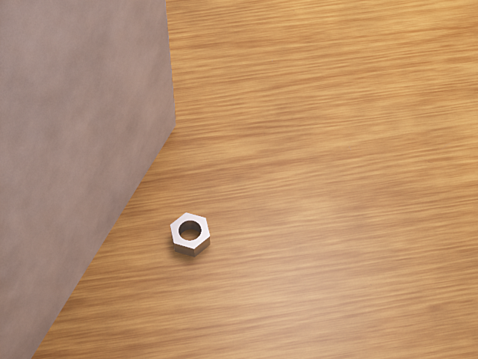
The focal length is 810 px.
[request] For the log: distance between the nut seen at (x=190, y=224) and the point at (x=84, y=311)? Use inches. Round it.
[reply] 5 inches
[request] how far away is the point at (x=189, y=341) from the camera in this shot
Use inches. Round it.
[reply] 27 inches
[request] So is the nut seen at (x=190, y=224) further from the camera than 20 inches, would you say? (Y/N)
[reply] Y
